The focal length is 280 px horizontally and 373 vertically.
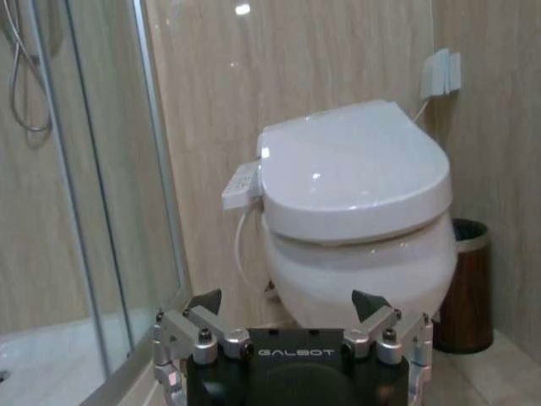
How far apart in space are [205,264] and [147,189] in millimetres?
322

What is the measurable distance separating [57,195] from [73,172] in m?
0.584

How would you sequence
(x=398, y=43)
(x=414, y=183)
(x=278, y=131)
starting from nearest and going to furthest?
(x=414, y=183) → (x=278, y=131) → (x=398, y=43)

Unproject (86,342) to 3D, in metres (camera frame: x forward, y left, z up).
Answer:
(1.079, 0.740, -0.406)

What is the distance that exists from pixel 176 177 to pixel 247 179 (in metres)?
0.511

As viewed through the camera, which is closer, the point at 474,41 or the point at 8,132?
the point at 474,41

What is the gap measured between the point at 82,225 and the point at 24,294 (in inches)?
30.68

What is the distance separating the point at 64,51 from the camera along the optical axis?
66.1cm

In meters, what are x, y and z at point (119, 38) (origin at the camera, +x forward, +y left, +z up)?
(1.050, 0.591, 0.488)

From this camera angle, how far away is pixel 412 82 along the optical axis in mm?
1014

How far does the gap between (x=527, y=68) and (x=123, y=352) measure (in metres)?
1.190

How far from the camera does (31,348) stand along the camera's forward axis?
1.104 meters

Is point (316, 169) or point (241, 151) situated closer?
point (316, 169)

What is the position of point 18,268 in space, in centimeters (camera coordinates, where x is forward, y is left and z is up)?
(113.7, 106.6, -19.4)

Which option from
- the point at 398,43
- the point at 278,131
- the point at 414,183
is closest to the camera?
the point at 414,183

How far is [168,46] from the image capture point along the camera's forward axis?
1.049m

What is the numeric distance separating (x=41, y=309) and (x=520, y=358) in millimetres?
1714

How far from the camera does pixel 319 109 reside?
103.8 cm

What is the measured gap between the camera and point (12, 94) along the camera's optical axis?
1073mm

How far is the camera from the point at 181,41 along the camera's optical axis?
1045mm

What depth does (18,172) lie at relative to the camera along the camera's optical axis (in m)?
1.101

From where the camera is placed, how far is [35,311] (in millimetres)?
1151

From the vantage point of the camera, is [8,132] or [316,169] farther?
[8,132]
